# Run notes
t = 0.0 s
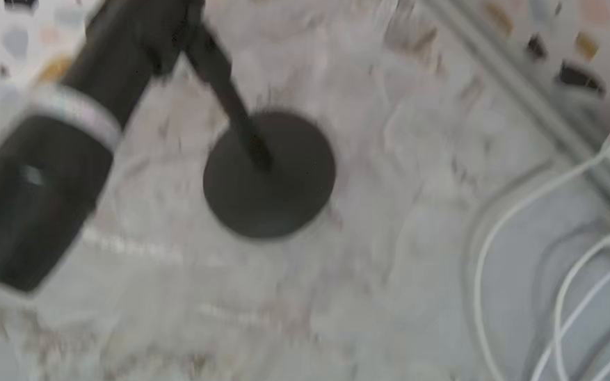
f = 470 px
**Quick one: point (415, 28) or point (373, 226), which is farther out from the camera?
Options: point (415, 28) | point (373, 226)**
point (415, 28)

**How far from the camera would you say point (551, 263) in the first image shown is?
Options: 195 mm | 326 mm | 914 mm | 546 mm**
326 mm

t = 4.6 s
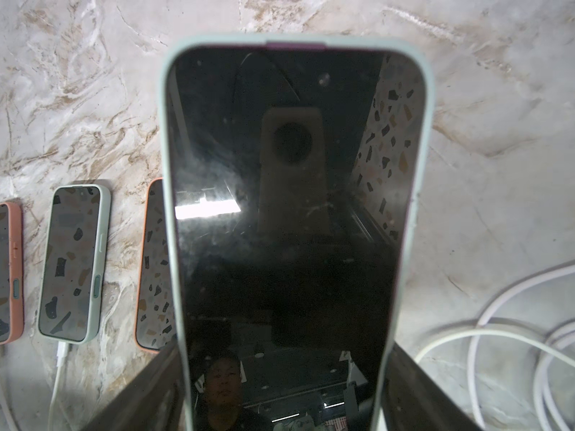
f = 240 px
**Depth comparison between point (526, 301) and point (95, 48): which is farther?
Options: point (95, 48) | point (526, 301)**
point (95, 48)

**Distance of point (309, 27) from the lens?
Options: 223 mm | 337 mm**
223 mm

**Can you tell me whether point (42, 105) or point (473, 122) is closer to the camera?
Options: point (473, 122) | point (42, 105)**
point (473, 122)

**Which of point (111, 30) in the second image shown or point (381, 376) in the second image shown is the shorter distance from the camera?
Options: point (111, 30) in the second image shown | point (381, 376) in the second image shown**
point (381, 376) in the second image shown

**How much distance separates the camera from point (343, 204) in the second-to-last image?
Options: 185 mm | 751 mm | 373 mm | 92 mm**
373 mm

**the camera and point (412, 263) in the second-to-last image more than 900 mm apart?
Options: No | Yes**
No

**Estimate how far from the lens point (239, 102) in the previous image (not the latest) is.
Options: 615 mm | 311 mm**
311 mm

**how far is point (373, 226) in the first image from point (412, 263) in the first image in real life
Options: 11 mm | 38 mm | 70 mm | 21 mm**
38 mm

